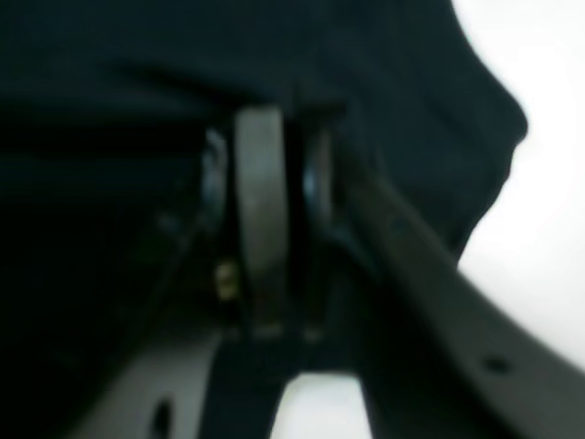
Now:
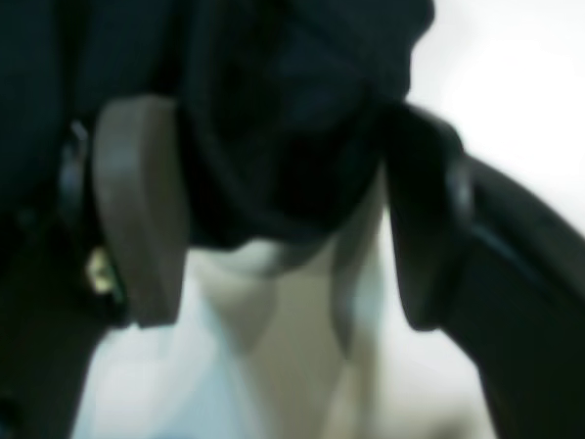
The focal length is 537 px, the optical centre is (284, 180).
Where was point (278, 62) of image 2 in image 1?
[426, 142]
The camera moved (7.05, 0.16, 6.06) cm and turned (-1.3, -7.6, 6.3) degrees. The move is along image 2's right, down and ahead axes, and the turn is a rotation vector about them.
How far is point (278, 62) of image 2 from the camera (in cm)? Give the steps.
Same point in image 1: (426, 142)
Lens distortion: small
Corrected for the turn = (426, 142) rotated by (1.3, 7.6, -6.3) degrees = (500, 108)
Parallax in x = 500 - 278 = 222 px
Pixels from centre = 500 - 284 = 216 px
Depth = (focal length · move right - pixels from centre · move ahead) / parallax = (537 · 7.05 - 216 · 6.06) / 222 = (3785.85 - 1308.96) / 222 = 2476.89 / 222 = 11.2 cm
